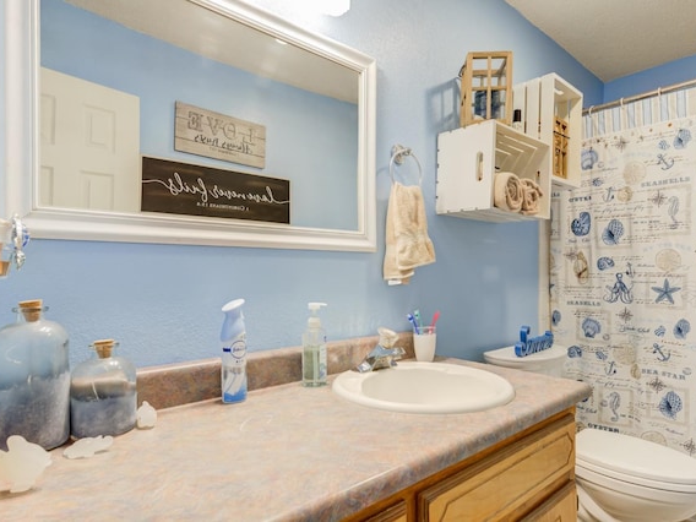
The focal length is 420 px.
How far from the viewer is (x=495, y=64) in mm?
1620

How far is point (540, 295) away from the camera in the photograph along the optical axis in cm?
211

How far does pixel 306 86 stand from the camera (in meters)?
1.16

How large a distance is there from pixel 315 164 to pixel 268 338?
0.49 m

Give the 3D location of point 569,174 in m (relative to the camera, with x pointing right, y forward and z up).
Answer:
(0.97, 1.80, 0.38)

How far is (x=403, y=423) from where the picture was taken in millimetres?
772

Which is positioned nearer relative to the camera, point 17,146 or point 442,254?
point 17,146

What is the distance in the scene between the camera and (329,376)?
3.67 feet

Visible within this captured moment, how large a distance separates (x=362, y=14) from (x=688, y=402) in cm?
201

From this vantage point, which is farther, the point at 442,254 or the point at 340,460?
the point at 442,254

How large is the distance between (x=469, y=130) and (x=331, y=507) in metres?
1.28

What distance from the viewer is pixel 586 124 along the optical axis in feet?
6.82

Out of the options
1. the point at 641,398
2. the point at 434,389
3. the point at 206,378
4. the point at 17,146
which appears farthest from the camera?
the point at 641,398

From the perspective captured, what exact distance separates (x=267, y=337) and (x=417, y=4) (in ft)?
4.13

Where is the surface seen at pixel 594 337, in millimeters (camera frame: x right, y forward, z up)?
(1207, 2011, -374)

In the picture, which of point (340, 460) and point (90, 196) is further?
point (90, 196)

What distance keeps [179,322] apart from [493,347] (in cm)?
133

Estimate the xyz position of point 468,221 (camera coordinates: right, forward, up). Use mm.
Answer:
(489, 1678, 161)

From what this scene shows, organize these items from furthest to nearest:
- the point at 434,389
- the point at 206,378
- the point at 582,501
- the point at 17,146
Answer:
the point at 582,501
the point at 434,389
the point at 206,378
the point at 17,146

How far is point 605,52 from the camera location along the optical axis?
7.55ft

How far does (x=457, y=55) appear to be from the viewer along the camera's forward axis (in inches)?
64.2

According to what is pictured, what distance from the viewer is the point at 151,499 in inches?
20.3

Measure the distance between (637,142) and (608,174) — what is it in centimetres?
17
